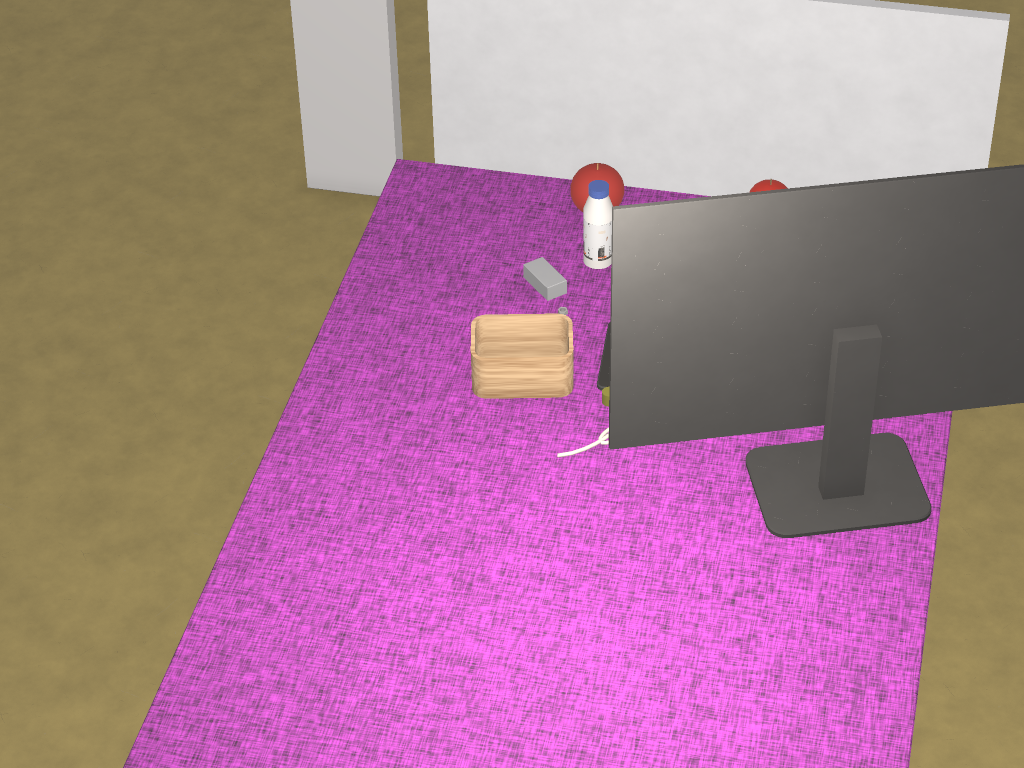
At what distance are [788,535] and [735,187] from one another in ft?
3.315

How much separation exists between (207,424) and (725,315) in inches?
61.45

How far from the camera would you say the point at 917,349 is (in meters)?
2.888

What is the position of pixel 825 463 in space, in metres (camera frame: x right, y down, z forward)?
(0.406, 0.103, 2.964)

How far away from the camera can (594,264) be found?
3.388 metres

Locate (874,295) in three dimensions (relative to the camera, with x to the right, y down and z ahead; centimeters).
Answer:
(44.6, -10.9, 281.8)

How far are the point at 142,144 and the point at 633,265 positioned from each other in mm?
2285

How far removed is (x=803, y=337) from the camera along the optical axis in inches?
112.04

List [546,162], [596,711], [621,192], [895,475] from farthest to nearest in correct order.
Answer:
[546,162]
[621,192]
[895,475]
[596,711]

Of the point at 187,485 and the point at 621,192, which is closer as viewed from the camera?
the point at 621,192

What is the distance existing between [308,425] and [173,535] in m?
0.854

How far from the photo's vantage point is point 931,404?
2954 mm

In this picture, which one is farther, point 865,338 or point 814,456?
point 814,456

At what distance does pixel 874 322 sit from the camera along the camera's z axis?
284.7 cm

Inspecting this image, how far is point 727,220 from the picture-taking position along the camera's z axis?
2707 millimetres

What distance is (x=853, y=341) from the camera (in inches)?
111.29

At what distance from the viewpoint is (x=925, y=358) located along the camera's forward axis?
2.900m
